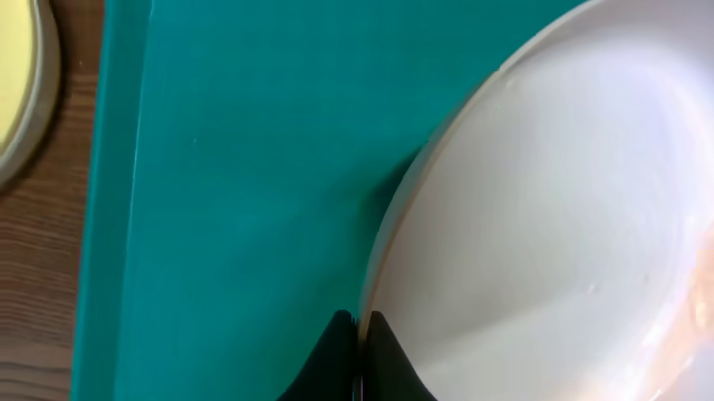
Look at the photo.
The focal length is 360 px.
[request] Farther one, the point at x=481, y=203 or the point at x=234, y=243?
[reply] point at x=234, y=243
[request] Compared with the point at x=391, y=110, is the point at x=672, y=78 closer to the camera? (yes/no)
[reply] Yes
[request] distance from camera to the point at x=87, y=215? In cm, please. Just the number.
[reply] 19.3
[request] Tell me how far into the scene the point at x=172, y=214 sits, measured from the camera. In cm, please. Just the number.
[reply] 20.2
